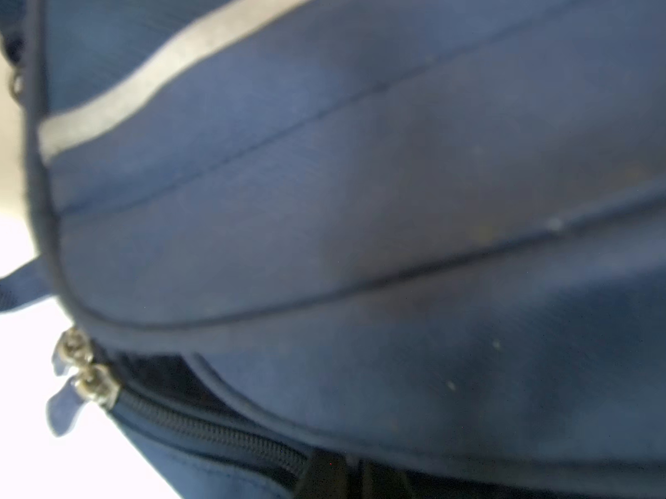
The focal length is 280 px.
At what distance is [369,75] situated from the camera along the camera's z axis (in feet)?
0.195

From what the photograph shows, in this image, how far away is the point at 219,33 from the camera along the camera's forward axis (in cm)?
6.6

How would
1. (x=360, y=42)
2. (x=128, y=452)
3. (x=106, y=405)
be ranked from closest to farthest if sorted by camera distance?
(x=360, y=42)
(x=106, y=405)
(x=128, y=452)

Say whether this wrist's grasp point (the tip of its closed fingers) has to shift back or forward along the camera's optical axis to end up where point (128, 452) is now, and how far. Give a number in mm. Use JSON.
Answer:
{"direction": "forward", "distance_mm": 37}

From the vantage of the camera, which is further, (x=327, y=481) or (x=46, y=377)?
(x=46, y=377)

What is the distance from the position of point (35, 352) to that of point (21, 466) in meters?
0.044

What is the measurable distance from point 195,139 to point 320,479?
0.077 m

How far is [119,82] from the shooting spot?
7.4 centimetres

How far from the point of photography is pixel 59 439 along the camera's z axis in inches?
5.28

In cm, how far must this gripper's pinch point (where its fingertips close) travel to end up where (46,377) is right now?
14.7

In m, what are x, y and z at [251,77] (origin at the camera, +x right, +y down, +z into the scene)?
(-0.018, -0.036, 0.063)

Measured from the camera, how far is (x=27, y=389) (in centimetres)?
13.9

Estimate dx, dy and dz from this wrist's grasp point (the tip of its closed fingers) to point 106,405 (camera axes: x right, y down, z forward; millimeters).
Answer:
(-85, 1, 8)

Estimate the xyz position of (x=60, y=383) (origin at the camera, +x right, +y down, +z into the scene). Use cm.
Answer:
(-12.7, 5.8, 14.0)

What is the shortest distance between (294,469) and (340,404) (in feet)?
0.099

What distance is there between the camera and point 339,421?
7.5cm

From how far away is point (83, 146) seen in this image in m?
0.077

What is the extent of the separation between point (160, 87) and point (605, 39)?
9.6cm

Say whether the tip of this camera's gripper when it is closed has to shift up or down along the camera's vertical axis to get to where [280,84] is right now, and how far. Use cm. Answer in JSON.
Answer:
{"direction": "up", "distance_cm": 8.3}

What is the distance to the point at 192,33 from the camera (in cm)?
6.8

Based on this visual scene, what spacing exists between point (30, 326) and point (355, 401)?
0.542ft

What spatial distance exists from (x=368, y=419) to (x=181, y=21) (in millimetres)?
104

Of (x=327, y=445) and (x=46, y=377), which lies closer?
(x=327, y=445)

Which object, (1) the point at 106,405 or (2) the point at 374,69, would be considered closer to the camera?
(2) the point at 374,69

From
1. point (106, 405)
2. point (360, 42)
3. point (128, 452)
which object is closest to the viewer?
point (360, 42)

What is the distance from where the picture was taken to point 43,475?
132 mm

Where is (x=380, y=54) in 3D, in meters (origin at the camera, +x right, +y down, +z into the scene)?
(0.010, -0.039, 0.059)
